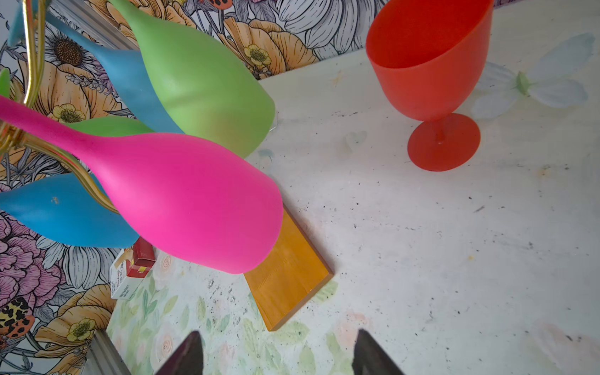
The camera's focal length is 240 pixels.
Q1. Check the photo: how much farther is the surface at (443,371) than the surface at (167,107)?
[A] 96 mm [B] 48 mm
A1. B

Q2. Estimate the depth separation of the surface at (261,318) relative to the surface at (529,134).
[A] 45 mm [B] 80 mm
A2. B

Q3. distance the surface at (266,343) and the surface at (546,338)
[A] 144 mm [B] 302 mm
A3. B

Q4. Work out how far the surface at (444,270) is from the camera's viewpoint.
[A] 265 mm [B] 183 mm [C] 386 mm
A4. A

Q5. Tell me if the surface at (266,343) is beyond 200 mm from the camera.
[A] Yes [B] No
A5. A

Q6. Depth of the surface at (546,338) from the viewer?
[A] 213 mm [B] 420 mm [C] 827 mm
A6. A

